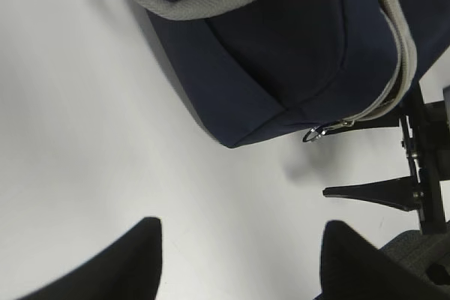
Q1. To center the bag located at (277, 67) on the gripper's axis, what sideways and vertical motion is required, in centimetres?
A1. right: 1.9 cm, up: 5.3 cm

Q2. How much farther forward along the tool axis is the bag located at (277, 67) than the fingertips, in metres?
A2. ~0.126 m

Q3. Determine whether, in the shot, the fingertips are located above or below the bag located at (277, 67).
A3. below

